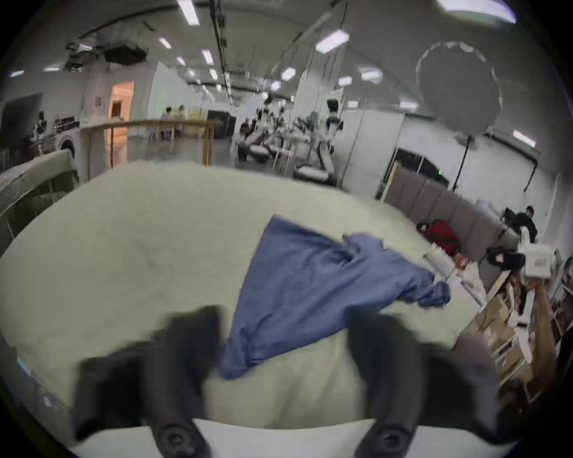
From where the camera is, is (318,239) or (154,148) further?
(154,148)

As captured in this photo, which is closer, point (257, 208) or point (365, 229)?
point (257, 208)

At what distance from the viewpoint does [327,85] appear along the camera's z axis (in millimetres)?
4569

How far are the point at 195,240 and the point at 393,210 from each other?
4.577 ft

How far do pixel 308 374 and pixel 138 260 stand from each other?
358 mm

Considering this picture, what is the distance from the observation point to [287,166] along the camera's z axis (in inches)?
136.96

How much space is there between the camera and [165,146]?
3.99 meters

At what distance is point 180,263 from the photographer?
11.66 inches

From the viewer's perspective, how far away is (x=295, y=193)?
34.64 inches

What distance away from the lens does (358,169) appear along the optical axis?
315.6 centimetres

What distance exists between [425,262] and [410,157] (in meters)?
4.26

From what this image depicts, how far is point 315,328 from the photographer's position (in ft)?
0.81

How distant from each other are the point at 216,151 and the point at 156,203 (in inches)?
177.88

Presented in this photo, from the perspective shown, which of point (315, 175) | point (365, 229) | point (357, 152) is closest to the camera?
point (365, 229)

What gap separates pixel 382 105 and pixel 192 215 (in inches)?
416.02

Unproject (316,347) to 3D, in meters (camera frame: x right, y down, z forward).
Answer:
(0.047, 0.181, 0.225)

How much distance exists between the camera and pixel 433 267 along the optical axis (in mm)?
582

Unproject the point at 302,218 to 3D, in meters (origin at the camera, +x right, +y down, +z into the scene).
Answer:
(0.057, -0.036, 0.623)

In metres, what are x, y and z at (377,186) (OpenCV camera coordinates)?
(1.591, -0.752, 2.751)

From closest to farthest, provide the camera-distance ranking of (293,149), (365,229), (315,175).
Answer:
1. (365,229)
2. (315,175)
3. (293,149)

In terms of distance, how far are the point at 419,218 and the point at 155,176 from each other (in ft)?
5.29

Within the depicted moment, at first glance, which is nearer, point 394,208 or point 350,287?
point 350,287

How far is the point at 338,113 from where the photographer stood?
7.799 ft
